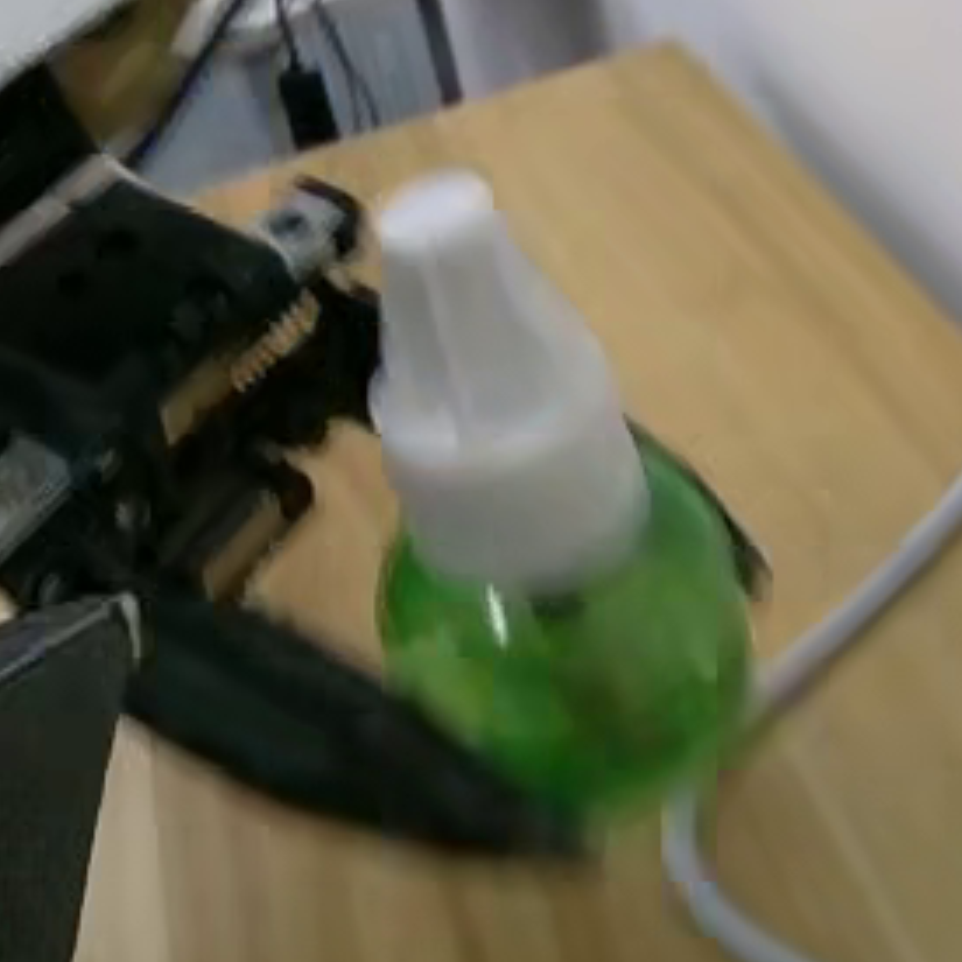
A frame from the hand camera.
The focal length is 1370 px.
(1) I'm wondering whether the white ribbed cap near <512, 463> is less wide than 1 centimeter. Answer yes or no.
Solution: no
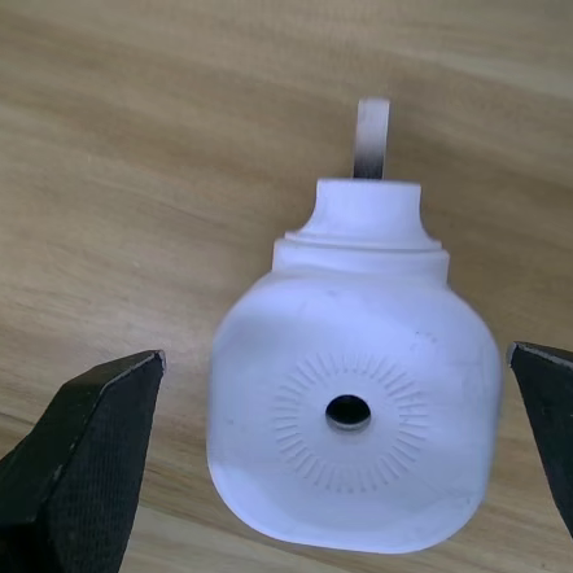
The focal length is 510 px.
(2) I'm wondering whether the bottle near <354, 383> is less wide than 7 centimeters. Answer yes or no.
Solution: yes
